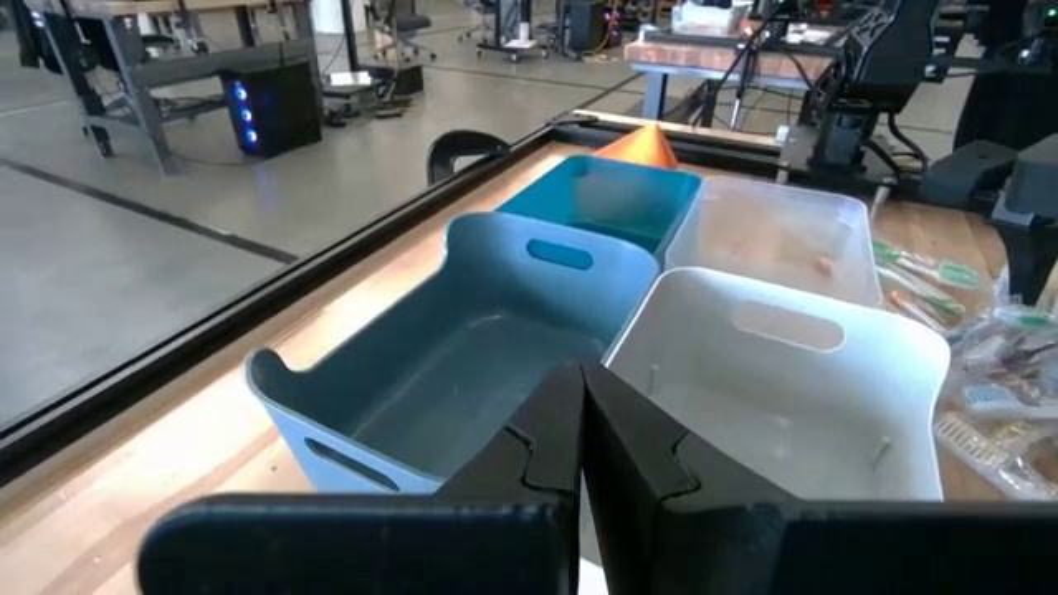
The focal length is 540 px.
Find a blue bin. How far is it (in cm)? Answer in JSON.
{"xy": [387, 414], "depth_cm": 30.9}
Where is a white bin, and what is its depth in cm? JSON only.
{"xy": [781, 233], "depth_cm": 48.0}
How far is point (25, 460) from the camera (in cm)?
27.6
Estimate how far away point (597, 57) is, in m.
5.884
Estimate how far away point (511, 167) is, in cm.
66.9
